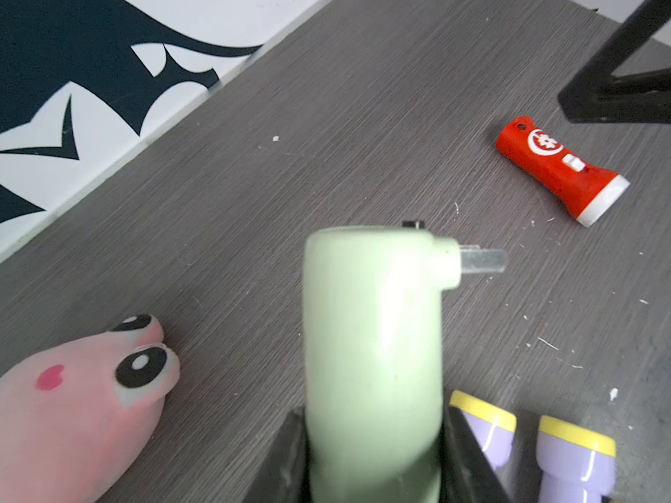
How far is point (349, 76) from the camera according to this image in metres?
0.410

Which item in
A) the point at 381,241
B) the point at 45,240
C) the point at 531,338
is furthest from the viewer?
the point at 45,240

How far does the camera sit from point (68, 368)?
0.240 meters

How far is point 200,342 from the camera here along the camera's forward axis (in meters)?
0.314

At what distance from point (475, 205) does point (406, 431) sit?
11.33 inches

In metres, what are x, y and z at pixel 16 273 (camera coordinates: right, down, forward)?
(-0.317, 0.020, 0.373)

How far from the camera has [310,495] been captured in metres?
0.082

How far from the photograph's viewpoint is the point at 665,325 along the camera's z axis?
0.847 feet

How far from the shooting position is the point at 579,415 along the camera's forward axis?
0.246m

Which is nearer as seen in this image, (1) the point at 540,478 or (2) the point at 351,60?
(1) the point at 540,478

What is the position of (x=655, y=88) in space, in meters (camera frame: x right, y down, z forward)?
(0.132, -0.063, 0.123)

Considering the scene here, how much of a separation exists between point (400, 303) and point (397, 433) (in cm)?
2.7

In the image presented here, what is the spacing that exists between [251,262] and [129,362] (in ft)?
0.407

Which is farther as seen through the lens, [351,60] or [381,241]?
[351,60]

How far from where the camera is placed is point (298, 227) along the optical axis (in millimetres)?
342

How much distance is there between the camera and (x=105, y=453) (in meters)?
0.233

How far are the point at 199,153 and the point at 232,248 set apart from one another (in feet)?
0.415

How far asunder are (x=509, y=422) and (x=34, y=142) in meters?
0.480

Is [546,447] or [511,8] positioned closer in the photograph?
[546,447]

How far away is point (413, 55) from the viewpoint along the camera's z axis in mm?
409

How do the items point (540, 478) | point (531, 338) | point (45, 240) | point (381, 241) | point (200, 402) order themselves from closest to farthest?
point (381, 241) < point (540, 478) < point (531, 338) < point (200, 402) < point (45, 240)

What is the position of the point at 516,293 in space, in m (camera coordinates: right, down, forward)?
(0.163, 0.034, 0.285)

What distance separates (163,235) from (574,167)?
0.401 metres
